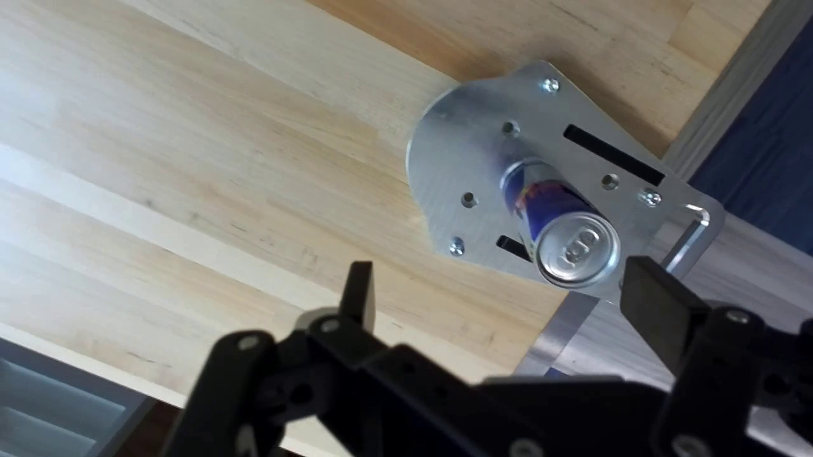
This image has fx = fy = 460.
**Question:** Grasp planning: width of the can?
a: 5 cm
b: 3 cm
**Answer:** a: 5 cm

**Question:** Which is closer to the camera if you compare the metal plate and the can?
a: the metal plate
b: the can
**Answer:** b: the can

